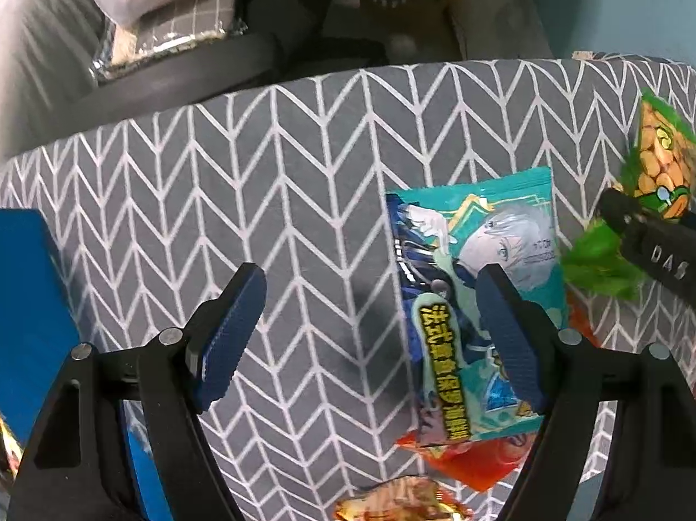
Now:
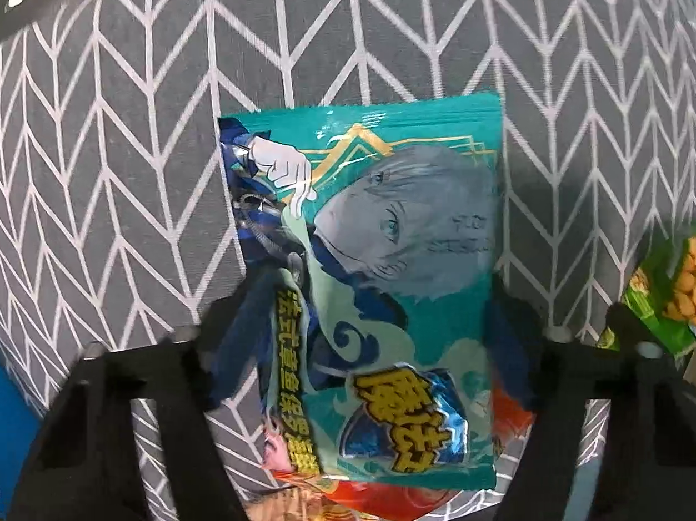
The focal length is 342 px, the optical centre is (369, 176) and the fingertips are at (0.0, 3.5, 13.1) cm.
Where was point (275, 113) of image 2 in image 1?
[420, 190]
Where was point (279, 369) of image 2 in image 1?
[432, 362]
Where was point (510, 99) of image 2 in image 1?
[556, 174]
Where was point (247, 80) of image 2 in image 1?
[401, 169]
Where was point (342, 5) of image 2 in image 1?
[456, 120]
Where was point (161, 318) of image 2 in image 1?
[326, 335]
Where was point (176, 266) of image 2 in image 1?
[346, 295]
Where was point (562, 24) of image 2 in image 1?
[586, 118]
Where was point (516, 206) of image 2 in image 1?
[562, 240]
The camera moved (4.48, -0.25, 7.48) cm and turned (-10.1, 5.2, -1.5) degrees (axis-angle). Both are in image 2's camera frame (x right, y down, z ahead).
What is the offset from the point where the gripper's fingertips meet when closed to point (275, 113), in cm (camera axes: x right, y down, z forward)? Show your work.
Match in image 1: (420, 190)
Lens distortion: small
With the camera's turn undone = (420, 190) rotated by (10.1, -5.2, 1.5) degrees = (389, 130)
Shift in x = 389 - 275 = 114 px
Pixels from centre = 389 - 369 = 20 px
Depth = (focal length * move right - pixels from centre * move ahead) / shift = (342 * 4.48 - 20 * 7.48) / 114 = (1532.16 - 149.6) / 114 = 1382.56 / 114 = 12.1 cm
Right of the camera: about -3.5 cm
Down from the camera: about -2.3 cm
Offset = (right, down, depth) - fingertips = (-3.5, -2.3, 12.1) - (0.0, 3.5, 13.1) = (-3.5, -5.8, -1.0) cm
If I closed now, would that point be between the fingertips? no
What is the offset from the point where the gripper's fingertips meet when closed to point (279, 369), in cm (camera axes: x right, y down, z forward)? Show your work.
Match in image 1: (432, 362)
Lens distortion: too large to triangulate
Depth by eye: about 9.5 cm
Right of the camera: about -2.9 cm
Down from the camera: about 6.3 cm
Offset = (right, down, depth) - fingertips = (-2.9, 6.3, 9.5) - (0.0, 3.5, 13.1) = (-2.9, 2.8, -3.6) cm
If I closed now, would that point be between the fingertips? maybe
